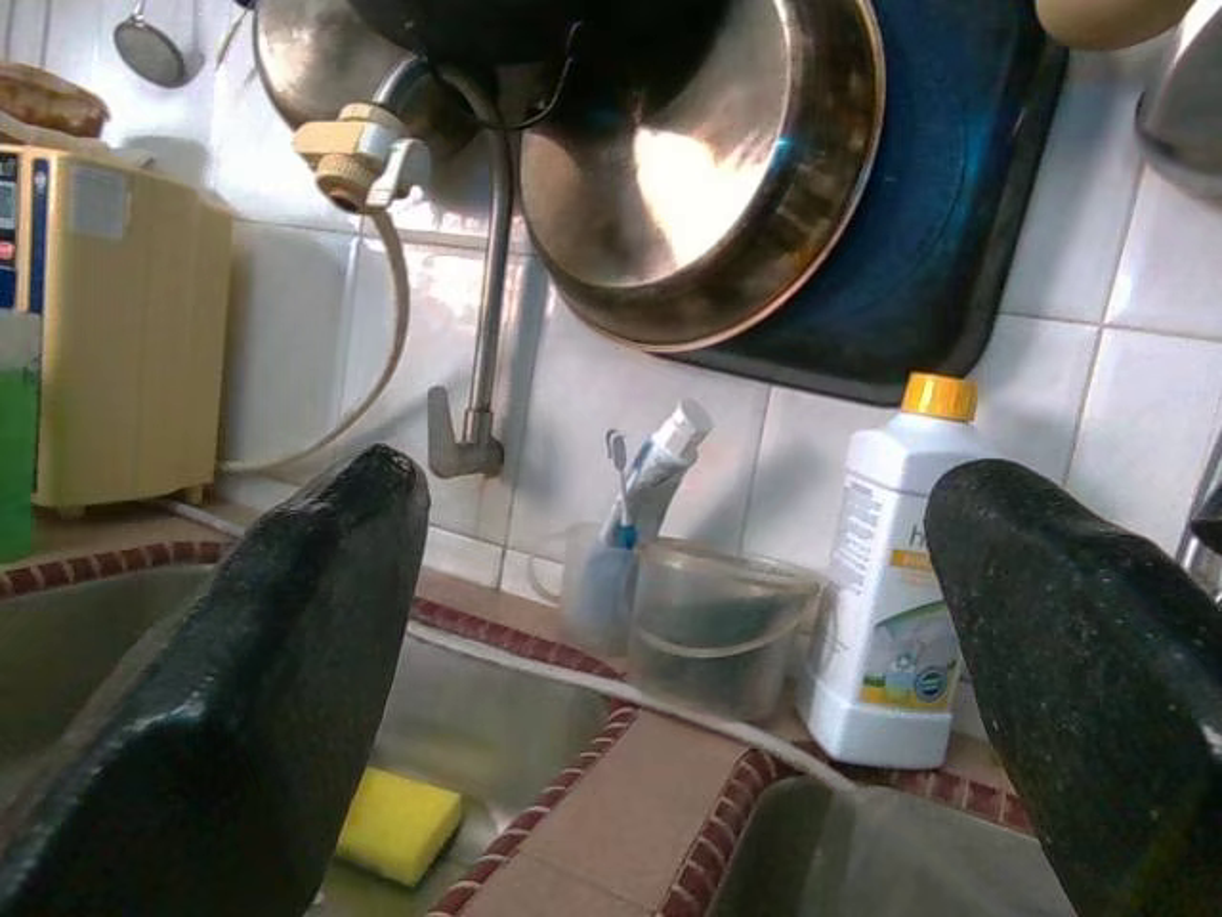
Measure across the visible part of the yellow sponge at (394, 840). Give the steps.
Actual size ≈ 6.3 cm
Endpoints: (381, 873), (418, 781)
Size in pixels = √((418 - 381)² + (873 - 781)²) = 99 px
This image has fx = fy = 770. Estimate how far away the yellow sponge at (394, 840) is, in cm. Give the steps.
Distance = focal length · actual size / size in pixels = 770 · 6.3 / 99 = 49.0 cm
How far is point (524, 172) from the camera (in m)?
0.53
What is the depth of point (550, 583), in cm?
59.5
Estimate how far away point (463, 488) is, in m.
0.62
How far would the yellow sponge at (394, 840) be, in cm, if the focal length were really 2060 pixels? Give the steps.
Distance = focal length · actual size / size in pixels = 2060 · 6.3 / 99 = 131.1 cm
